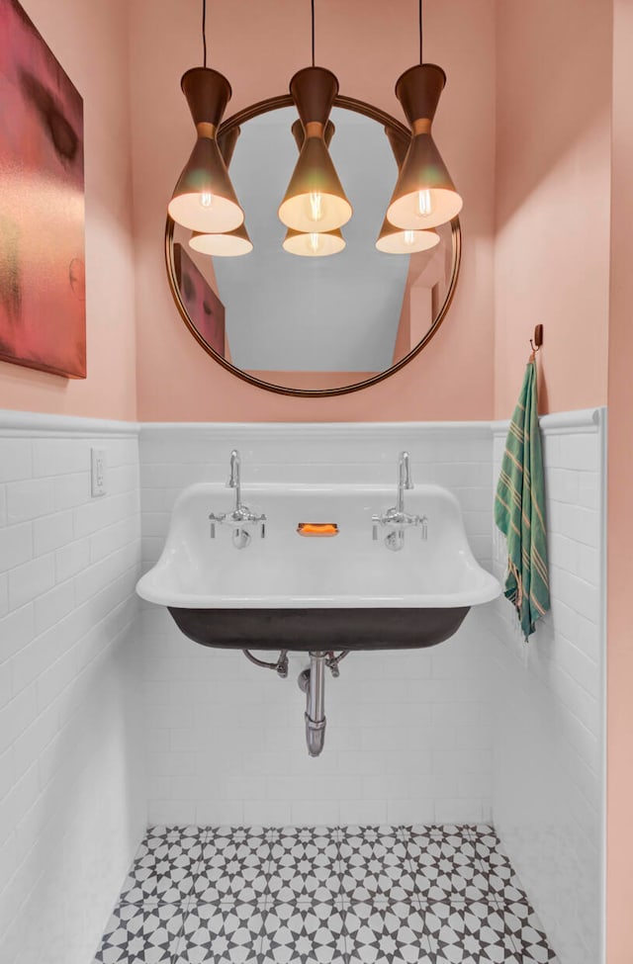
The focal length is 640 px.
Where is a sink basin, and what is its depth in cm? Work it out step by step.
Pixel: (317, 569)
Edges: (151, 569), (498, 584)
Size in the image = √((498 - 151)² + (584 - 569)²) = 347 px
Actual size ≈ 95.8 cm
Depth = focal length · actual size / size in the image = 640 · 95.8 / 347 = 176.7 cm
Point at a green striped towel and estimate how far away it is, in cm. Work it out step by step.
Pixel: (524, 509)
Edges: (526, 638), (530, 357)
Size in the image = √((530 - 526)² + (638 - 357)²) = 281 px
Actual size ≈ 66.7 cm
Depth = focal length · actual size / size in the image = 640 · 66.7 / 281 = 151.9 cm
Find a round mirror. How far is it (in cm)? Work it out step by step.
Pixel: (314, 292)
Edges: (311, 393), (337, 99)
Size in the image = √((337 - 311)² + (393 - 99)²) = 295 px
Actual size ≈ 82.5 cm
Depth = focal length · actual size / size in the image = 640 · 82.5 / 295 = 179.0 cm
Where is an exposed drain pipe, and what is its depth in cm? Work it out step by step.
Pixel: (315, 701)
Edges: (315, 755), (316, 652)
Size in the image = √((316 - 315)² + (755 - 652)²) = 103 px
Actual size ≈ 26.2 cm
Depth = focal length · actual size / size in the image = 640 · 26.2 / 103 = 162.8 cm
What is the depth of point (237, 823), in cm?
185.7
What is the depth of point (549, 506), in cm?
149.0
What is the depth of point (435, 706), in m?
1.859
